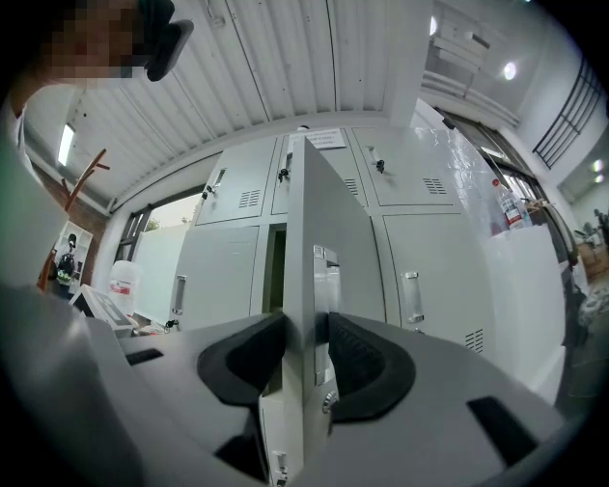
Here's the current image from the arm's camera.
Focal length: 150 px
- So which is further, pixel <375, 242> or the small metal handle plate seen at <324, 271>?
- Pixel <375, 242>.
- What distance is there between the small metal handle plate seen at <324, 271> and pixel <239, 288>? Round it.
- Around 28 cm.
- Tell me how far into the scene pixel <241, 283> sits, measured from the camera. Round it.
- Around 33 cm.
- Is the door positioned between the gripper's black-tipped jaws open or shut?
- The door is open.
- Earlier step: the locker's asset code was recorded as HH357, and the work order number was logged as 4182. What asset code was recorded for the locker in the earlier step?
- HH357
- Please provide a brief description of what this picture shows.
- A gripper with black-tipped jaws is positioned around the edge of an open door on a bank of pale grey metal lockers, in a room with a white ribbed ceiling.
